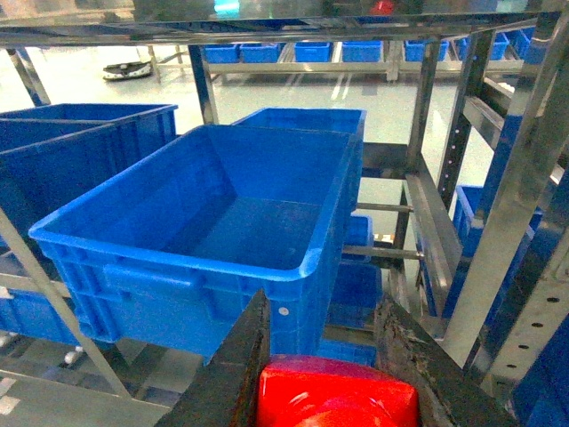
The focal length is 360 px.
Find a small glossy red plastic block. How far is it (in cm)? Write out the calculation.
Pixel: (305, 390)
Endpoints: (260, 390), (415, 390)
Apparent span = 415 - 260 = 155 px
Physical span: about 3.2 cm
Depth = focal length * physical span / apparent span = 360 * 3.2 / 155 = 7.4 cm
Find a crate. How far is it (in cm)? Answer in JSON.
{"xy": [269, 200], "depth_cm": 78.6}
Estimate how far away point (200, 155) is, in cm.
73.2
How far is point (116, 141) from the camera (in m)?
0.927
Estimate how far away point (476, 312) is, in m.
0.441
